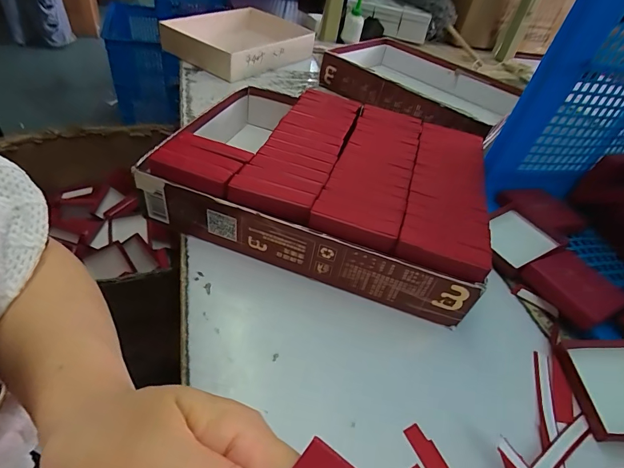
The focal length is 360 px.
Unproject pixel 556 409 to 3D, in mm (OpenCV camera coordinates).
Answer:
(231, 166, 343)

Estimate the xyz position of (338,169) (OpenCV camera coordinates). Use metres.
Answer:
(0.030, -0.073, 0.411)

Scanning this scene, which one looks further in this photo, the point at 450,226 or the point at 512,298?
the point at 512,298

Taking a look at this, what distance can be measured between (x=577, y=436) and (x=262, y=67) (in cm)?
77.4

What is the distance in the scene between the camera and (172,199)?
1.306 ft

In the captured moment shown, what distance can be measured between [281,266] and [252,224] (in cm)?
6.3

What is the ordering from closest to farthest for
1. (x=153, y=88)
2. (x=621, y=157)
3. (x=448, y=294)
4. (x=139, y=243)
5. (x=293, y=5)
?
(x=448, y=294) < (x=621, y=157) < (x=139, y=243) < (x=293, y=5) < (x=153, y=88)

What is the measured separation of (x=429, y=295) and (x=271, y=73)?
0.609 metres

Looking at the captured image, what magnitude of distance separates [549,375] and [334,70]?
62.0 centimetres

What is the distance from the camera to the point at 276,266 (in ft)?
1.361

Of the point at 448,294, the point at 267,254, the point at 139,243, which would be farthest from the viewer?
the point at 139,243

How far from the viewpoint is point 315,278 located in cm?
40.5

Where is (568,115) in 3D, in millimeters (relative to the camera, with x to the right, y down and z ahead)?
(329, -152, 466)

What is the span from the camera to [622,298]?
404 millimetres

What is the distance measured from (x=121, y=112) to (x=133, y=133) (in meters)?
1.106

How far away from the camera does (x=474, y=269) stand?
0.335m

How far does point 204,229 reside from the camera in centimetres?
41.5

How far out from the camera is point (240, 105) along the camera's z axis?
601 millimetres

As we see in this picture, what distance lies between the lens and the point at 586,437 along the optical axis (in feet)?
1.074

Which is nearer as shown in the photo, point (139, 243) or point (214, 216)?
point (214, 216)

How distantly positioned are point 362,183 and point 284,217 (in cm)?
9.3

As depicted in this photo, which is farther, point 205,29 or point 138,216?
point 205,29

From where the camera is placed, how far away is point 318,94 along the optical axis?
0.527 meters
